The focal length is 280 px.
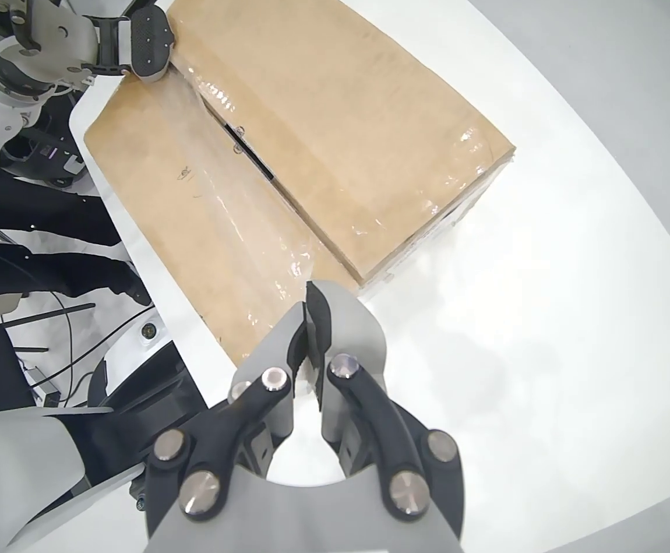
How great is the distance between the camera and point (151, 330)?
2.454 feet

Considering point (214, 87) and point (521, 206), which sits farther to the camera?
point (521, 206)

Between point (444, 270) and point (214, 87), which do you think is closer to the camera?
point (214, 87)

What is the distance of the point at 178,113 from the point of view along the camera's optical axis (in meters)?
0.24

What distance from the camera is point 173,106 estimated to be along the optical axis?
0.24 metres

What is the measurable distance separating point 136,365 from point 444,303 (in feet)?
2.83

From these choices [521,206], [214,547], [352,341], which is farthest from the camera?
[521,206]

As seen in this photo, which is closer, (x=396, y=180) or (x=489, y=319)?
(x=396, y=180)

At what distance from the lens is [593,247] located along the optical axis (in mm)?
293

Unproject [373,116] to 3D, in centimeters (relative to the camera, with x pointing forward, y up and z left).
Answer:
(18.7, 10.3, -2.5)

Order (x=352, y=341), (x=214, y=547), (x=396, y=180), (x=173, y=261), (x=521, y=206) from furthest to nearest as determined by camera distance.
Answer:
1. (x=521, y=206)
2. (x=173, y=261)
3. (x=396, y=180)
4. (x=352, y=341)
5. (x=214, y=547)

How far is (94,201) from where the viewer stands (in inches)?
33.37

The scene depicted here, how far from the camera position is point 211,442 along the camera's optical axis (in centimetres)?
6.4

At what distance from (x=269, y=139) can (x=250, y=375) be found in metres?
0.17

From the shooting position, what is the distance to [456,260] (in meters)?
0.33

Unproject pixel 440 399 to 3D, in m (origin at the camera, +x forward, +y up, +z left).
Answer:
(0.327, -0.146, -0.122)

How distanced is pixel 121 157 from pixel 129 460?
78.6 centimetres

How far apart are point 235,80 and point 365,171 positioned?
13.1cm

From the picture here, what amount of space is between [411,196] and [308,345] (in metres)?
0.12

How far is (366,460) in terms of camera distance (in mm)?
69

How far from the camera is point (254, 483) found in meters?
0.06

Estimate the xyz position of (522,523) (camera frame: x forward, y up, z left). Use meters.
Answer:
(0.300, -0.281, -0.214)

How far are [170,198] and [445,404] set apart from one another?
358 millimetres
